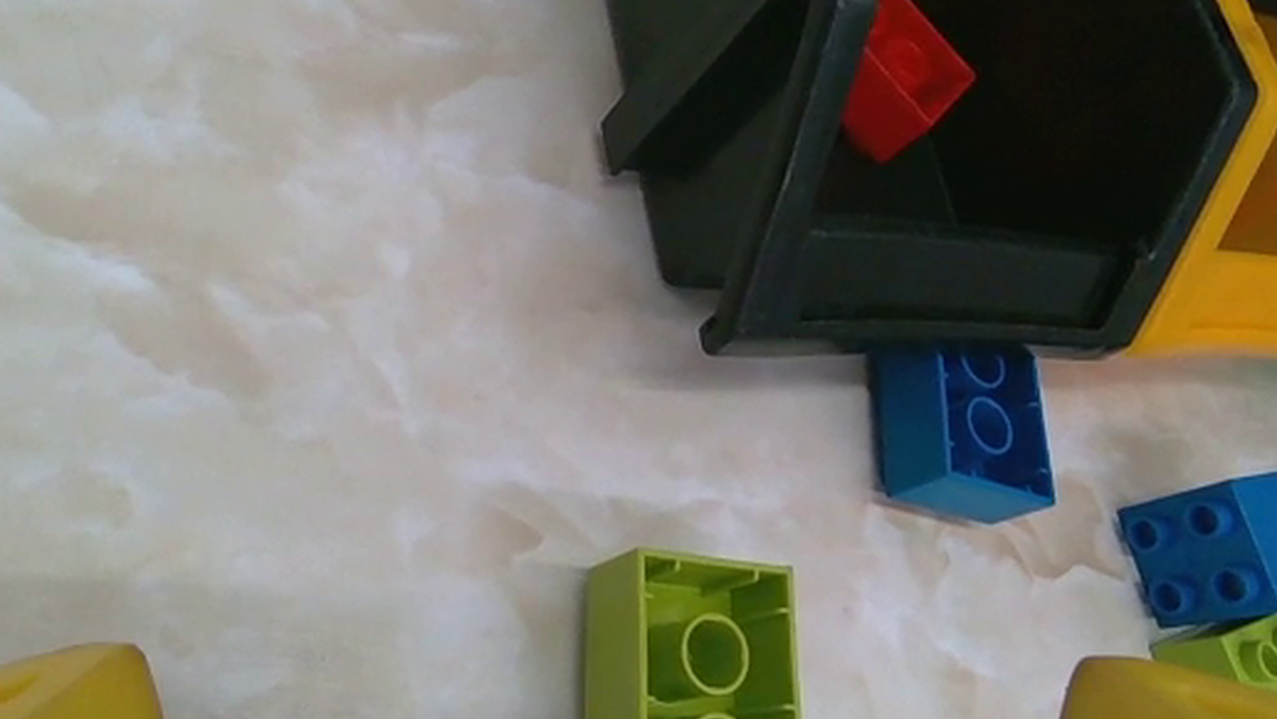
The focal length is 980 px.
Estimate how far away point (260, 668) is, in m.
0.15
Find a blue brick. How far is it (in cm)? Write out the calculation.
Pixel: (1228, 549)
Endpoints: (1221, 482), (1256, 616)
Size in the image = √((1256 - 1221)² + (616 - 482)²) = 138 px
Actual size ≈ 3.2 cm
Distance from the camera = focal length · actual size / size in the image = 980 · 3.2 / 138 = 22.7 cm
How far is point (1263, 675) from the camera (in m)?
0.22
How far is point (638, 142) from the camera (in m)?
0.20
